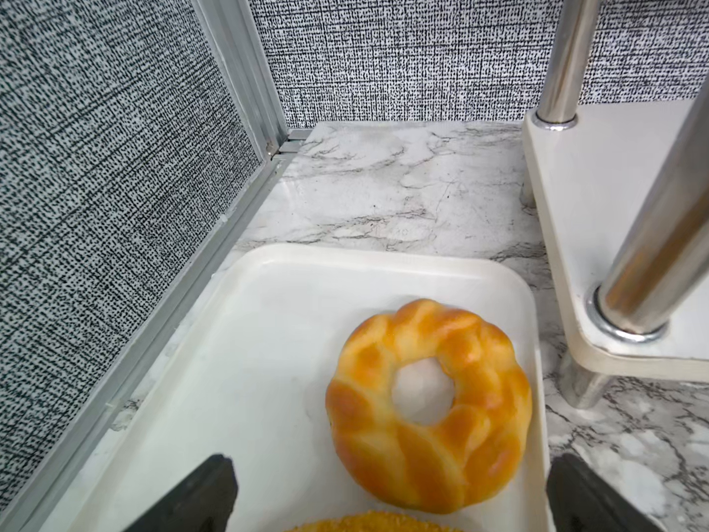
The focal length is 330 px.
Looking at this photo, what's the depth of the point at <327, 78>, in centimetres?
42.3 centimetres
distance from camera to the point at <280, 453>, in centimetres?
17.8 centimetres
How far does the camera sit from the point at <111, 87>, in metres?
0.298 metres
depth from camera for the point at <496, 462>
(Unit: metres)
0.137 metres
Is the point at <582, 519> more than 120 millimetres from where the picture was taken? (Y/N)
N
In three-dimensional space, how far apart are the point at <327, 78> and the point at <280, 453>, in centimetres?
39.5 centimetres
